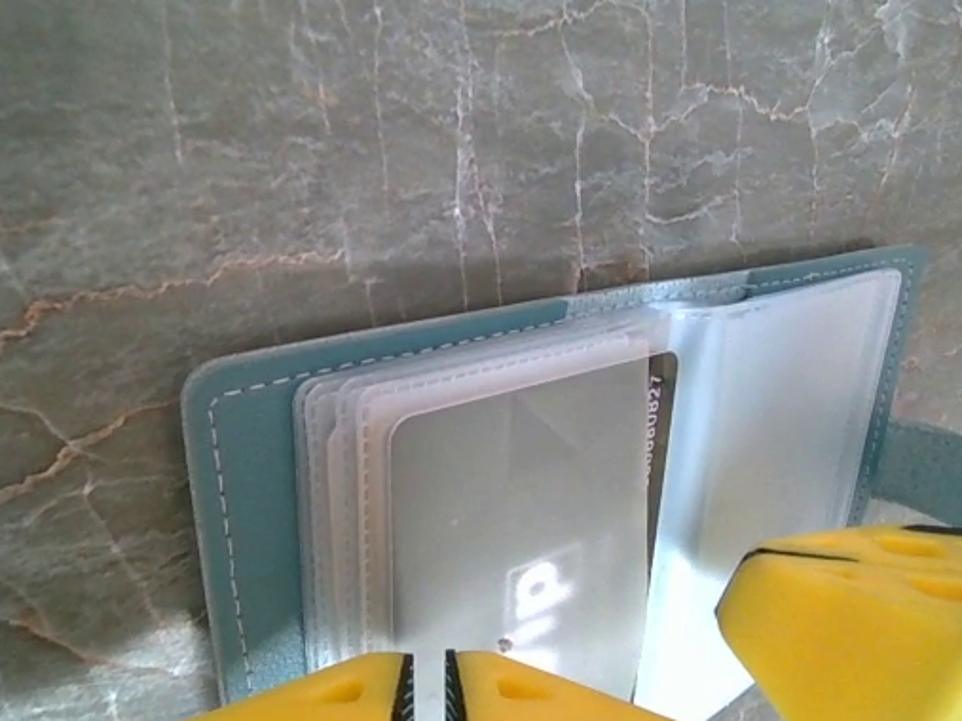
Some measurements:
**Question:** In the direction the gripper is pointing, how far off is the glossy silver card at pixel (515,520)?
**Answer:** Around 2.5 centimetres

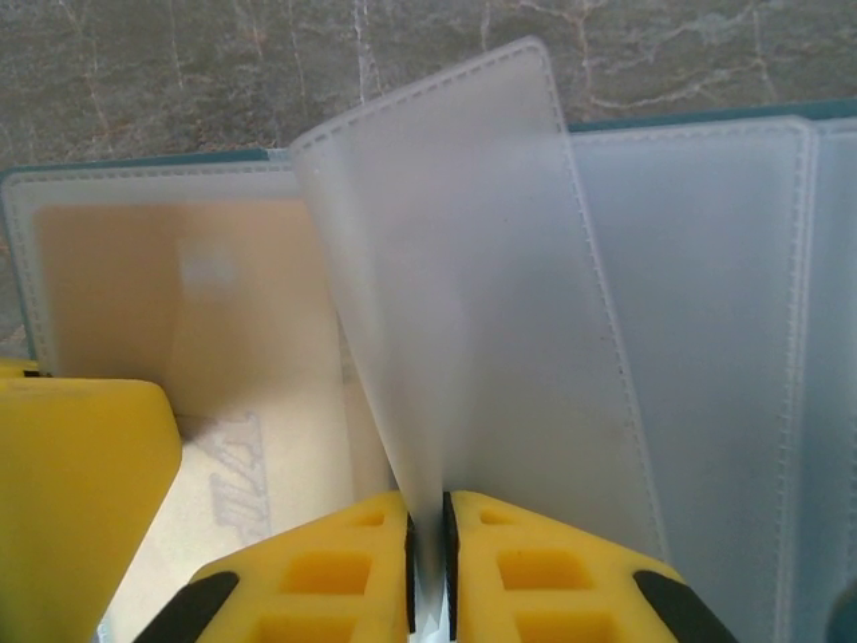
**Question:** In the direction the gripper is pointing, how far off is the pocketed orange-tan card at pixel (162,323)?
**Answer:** Around 2.0 centimetres

